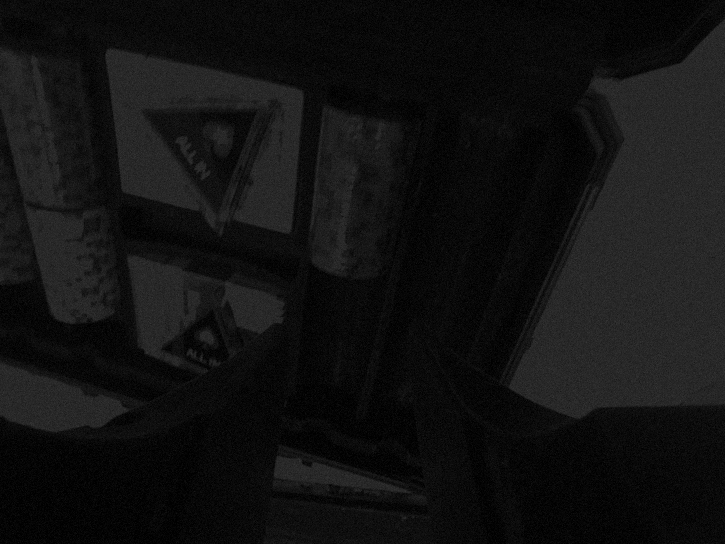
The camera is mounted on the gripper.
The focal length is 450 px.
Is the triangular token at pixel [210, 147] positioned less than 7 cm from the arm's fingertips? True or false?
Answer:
false
